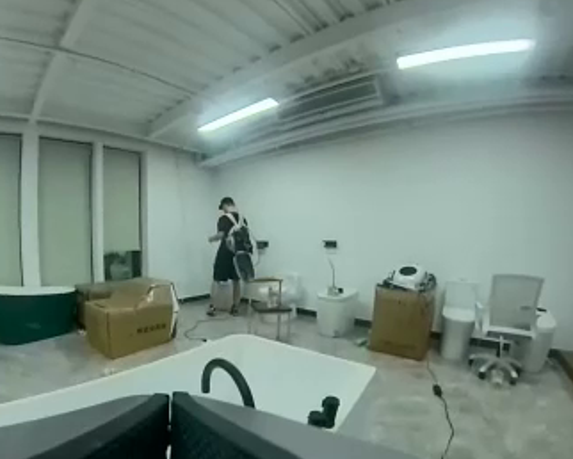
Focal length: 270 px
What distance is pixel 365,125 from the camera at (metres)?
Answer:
3.596 m
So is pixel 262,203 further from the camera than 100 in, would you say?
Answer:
yes
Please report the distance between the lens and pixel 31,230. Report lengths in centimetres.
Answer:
232.1 cm
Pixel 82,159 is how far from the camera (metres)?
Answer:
3.014 m
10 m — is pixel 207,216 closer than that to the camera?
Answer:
yes
